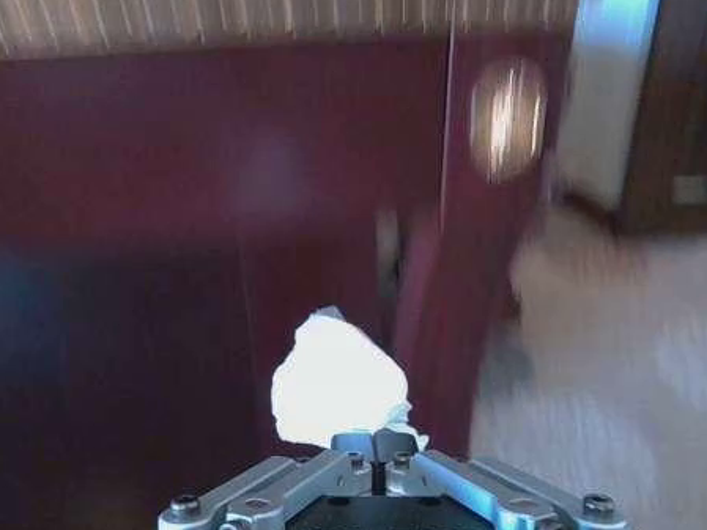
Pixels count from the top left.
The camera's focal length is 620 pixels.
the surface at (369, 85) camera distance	1.2 feet
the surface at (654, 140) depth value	5.6 feet
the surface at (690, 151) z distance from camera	5.7 feet
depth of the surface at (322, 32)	1.0 feet
